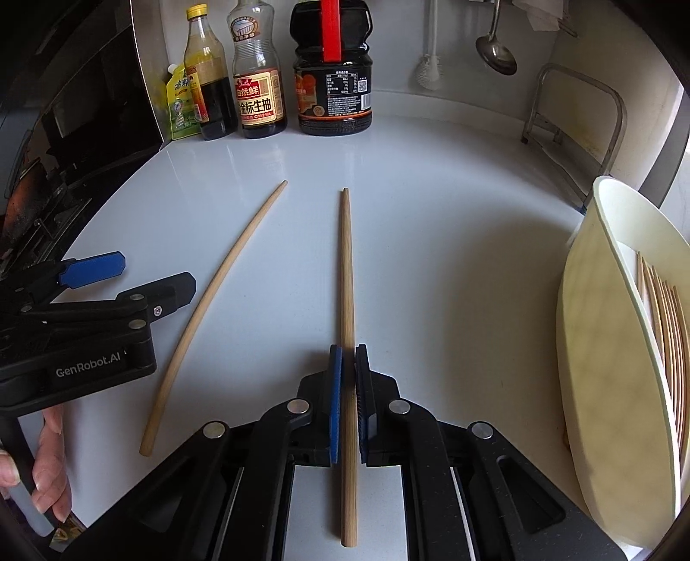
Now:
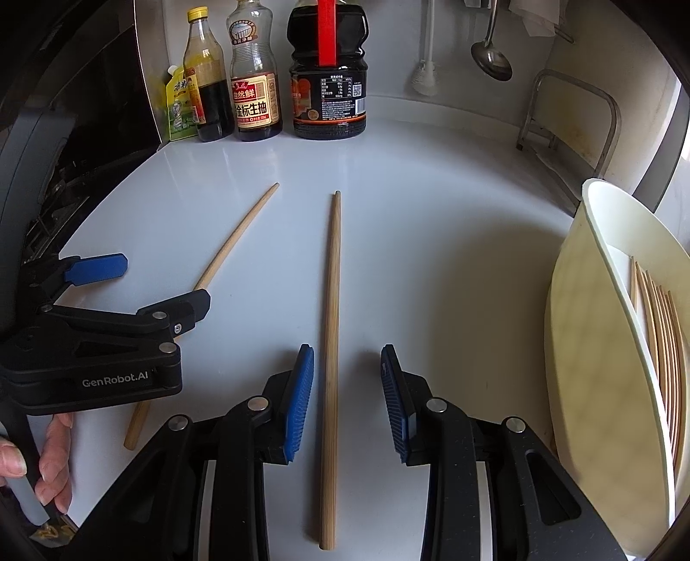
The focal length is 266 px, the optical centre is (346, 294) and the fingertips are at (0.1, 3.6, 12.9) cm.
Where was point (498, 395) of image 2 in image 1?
[510, 396]
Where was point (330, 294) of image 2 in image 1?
[344, 293]
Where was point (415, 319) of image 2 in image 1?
[428, 319]
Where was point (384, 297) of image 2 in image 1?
[397, 297]
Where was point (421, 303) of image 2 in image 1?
[433, 303]
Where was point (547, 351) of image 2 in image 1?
[559, 350]
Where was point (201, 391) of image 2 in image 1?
[224, 393]
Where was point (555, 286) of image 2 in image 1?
[567, 285]
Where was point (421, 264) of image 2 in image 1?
[432, 263]
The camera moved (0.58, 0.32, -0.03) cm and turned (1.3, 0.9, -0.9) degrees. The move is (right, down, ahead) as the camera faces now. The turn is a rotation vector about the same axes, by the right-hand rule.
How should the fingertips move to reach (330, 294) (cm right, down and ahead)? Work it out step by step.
Same point in image 1: (344, 293)
Lens distortion: small
With the camera's turn undone = (344, 293) rotated by (-1.3, -0.9, 0.9) degrees = (340, 299)
Parallax in x = 340 - 330 = 10 px
Pixels from centre = 340 - 346 = -6 px
Depth = (focal length × move right - pixels from centre × move ahead) / parallax = (266 × 0.58 - (-6) × (-0.03)) / 10 = (154.28 - 0.18) / 10 = 154.1 / 10 = 15.4 cm
Right of the camera = (x - centre x) × depth / focal length = (330 - 346) × 15.4 / 266 = -0.9 cm
Down from the camera = (y - centre y) × depth / focal length = (294 - 294) × 15.4 / 266 = 0.0 cm
Offset = (right, down, depth) - fingertips = (-0.9, 0.0, 15.4) - (0.1, 3.6, 12.9) = (-1.0, -3.6, 2.5) cm
Between the fingers? no
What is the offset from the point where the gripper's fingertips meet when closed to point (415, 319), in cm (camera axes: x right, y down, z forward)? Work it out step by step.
Same point in image 1: (428, 319)
Lens distortion: too large to triangulate
Estimated depth ≈ 14.2 cm
Right of the camera = (x - centre x) × depth / focal length = (415 - 346) × 14.2 / 266 = 3.7 cm
Down from the camera = (y - centre y) × depth / focal length = (319 - 294) × 14.2 / 266 = 1.3 cm
Offset = (right, down, depth) - fingertips = (3.7, 1.3, 14.2) - (0.1, 3.6, 12.9) = (3.6, -2.3, 1.3) cm
Between the fingers? no
